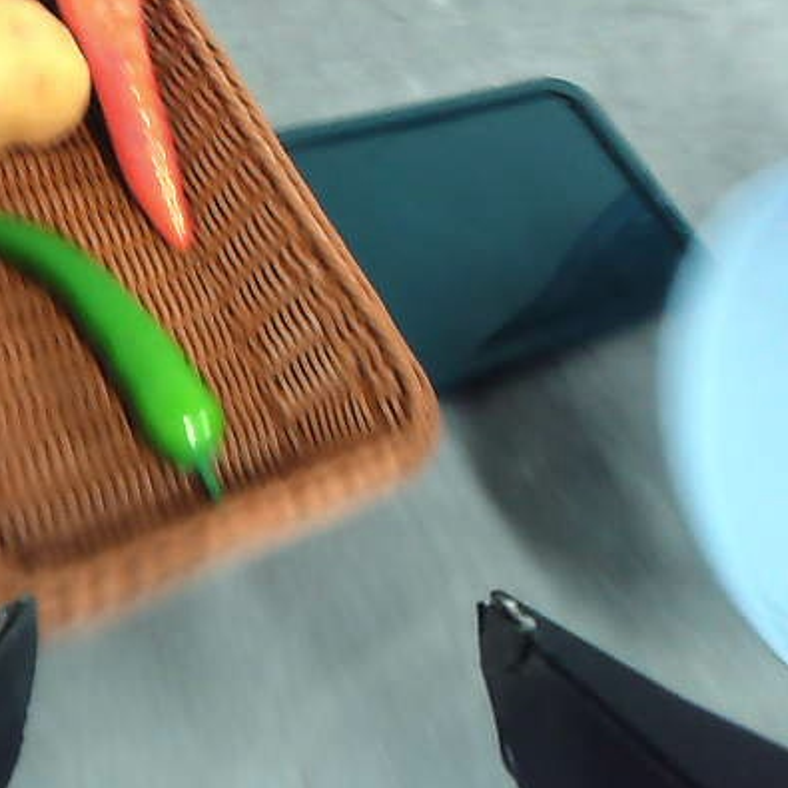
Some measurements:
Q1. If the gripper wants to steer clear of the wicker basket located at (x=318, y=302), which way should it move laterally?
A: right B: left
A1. B: left

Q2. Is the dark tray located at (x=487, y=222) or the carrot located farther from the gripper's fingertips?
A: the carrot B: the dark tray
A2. B: the dark tray

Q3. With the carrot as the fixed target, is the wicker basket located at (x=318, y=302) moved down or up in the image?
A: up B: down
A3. A: up

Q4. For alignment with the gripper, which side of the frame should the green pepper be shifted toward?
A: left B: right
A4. B: right

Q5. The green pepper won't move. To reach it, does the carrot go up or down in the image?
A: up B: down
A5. B: down

